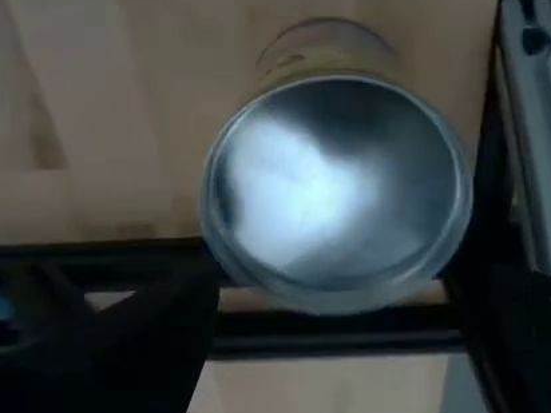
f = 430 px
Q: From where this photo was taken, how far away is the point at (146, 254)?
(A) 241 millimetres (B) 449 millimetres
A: A
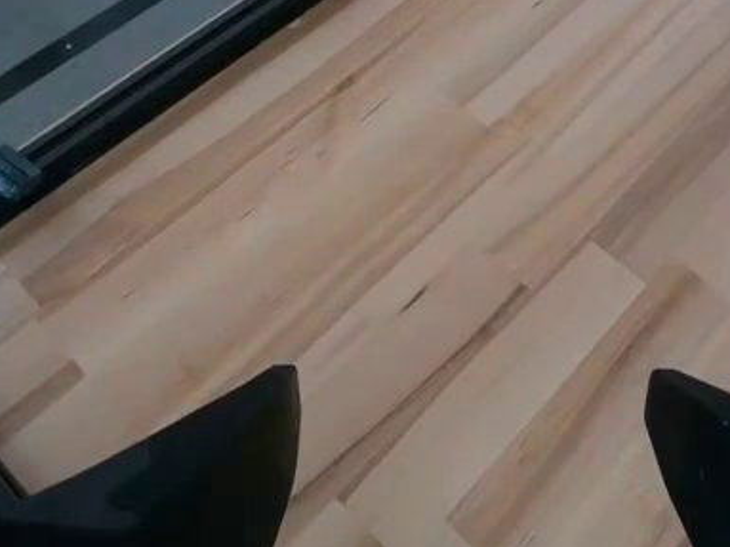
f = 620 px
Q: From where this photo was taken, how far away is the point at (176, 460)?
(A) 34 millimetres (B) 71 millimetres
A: B
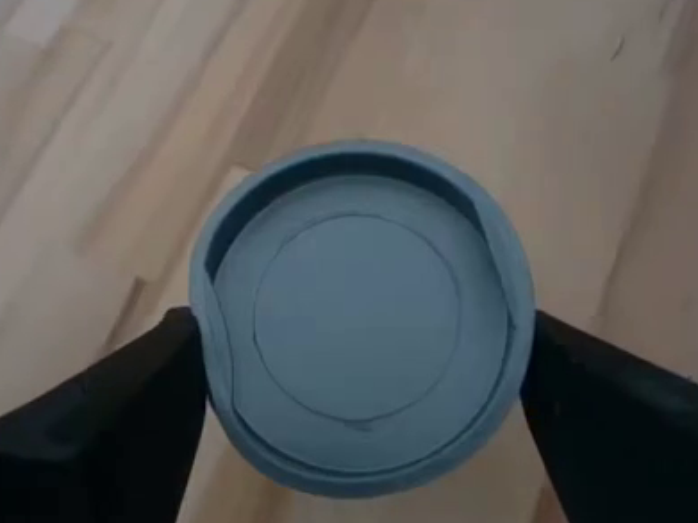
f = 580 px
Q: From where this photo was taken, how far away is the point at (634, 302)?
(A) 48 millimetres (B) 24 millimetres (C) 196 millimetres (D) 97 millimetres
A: C
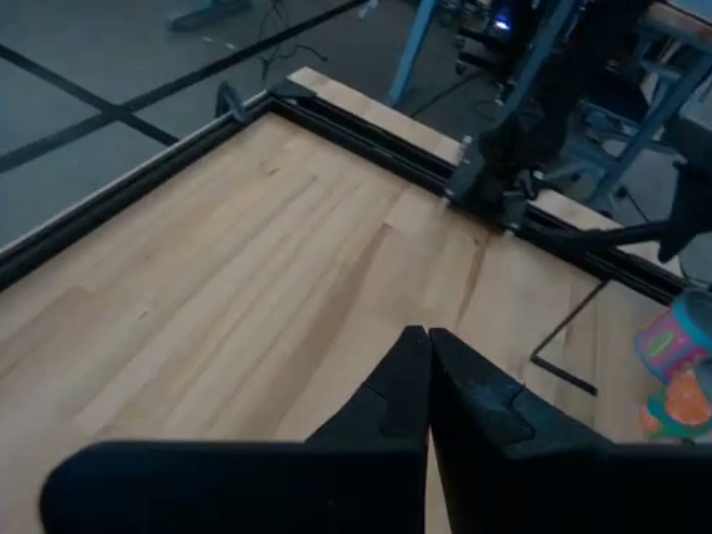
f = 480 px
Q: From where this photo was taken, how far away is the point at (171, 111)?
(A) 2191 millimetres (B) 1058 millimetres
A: A
